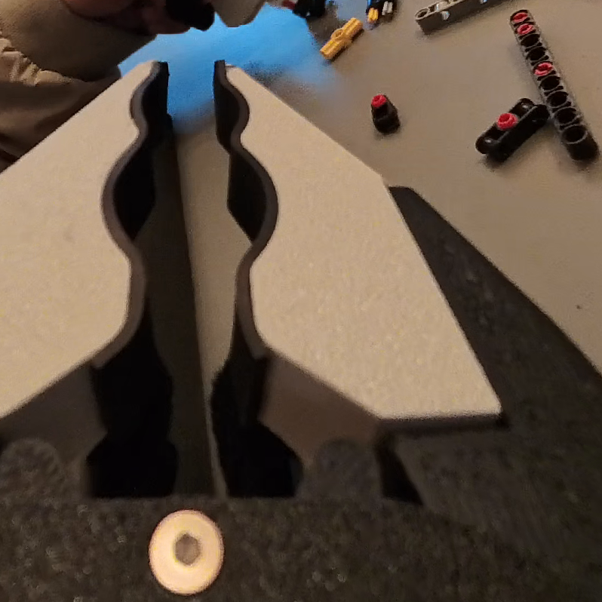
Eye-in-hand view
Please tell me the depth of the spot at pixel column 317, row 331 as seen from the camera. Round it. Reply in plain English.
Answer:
The range from the camera to the spot at pixel column 317, row 331 is 3 in.
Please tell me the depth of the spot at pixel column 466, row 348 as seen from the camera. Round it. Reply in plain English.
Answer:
The range from the camera to the spot at pixel column 466, row 348 is 3 in.
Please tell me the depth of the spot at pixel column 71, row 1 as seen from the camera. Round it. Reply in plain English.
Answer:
The range from the camera to the spot at pixel column 71, row 1 is 12 in.
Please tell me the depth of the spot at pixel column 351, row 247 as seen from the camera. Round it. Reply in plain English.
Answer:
The range from the camera to the spot at pixel column 351, row 247 is 3 in.
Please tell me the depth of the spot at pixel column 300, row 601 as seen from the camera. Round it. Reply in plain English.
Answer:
The range from the camera to the spot at pixel column 300, row 601 is 2 in.
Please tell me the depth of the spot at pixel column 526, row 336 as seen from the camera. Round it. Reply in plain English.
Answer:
The range from the camera to the spot at pixel column 526, row 336 is 3 in.
